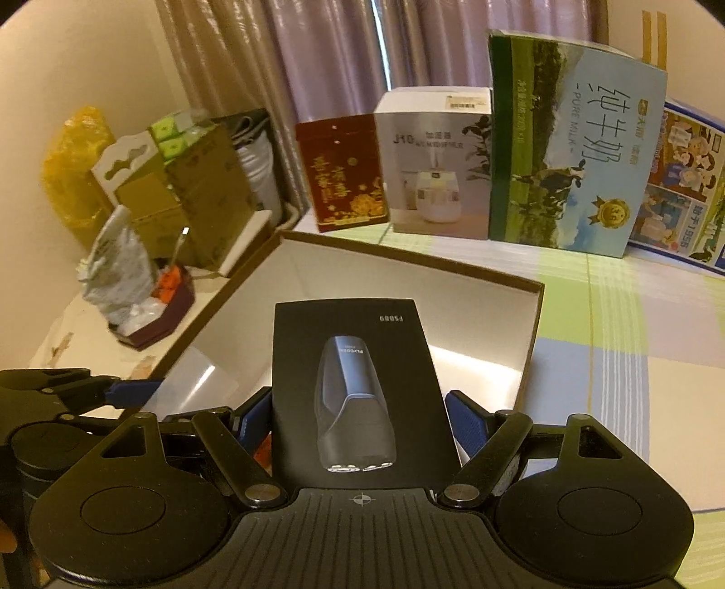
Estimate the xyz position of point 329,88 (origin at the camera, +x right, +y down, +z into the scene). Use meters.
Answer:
(-0.139, -0.917, 1.160)

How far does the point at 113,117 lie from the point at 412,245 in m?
1.541

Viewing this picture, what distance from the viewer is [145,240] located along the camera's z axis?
924mm

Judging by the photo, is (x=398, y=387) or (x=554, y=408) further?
(x=554, y=408)

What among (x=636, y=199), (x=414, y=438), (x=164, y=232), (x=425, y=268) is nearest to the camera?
(x=414, y=438)

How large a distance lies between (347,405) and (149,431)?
69 mm

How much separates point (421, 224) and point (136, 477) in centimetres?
43.6

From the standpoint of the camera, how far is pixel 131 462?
0.056 meters

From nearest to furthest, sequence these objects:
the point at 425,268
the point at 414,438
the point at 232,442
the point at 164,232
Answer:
1. the point at 232,442
2. the point at 414,438
3. the point at 425,268
4. the point at 164,232

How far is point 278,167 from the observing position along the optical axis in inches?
56.13

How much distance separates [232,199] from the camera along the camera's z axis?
1.114 metres

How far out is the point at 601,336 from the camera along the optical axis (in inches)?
11.92

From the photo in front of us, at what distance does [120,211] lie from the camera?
73.2 cm

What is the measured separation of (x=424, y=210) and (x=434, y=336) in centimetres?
18.6

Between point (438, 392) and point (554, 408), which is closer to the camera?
point (438, 392)

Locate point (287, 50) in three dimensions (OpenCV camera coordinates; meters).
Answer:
(-0.299, -1.039, 1.016)

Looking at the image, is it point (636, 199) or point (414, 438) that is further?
point (636, 199)

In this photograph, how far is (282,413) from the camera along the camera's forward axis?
0.399 ft

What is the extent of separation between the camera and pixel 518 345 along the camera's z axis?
269 millimetres

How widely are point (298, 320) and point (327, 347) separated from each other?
2.0cm

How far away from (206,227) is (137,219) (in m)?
0.243

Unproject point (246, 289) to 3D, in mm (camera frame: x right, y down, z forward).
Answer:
(-107, -22, 296)

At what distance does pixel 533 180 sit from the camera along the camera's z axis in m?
0.335
